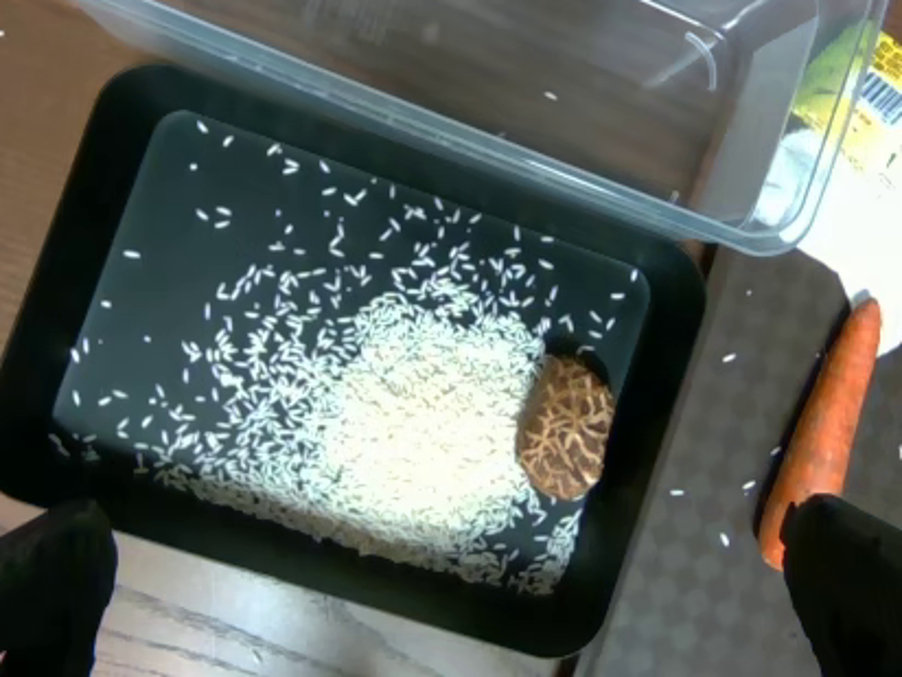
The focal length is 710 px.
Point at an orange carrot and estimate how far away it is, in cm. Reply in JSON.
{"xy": [824, 437], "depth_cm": 33.3}
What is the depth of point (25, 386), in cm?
30.4
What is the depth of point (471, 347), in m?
0.336
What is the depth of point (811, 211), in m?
0.253
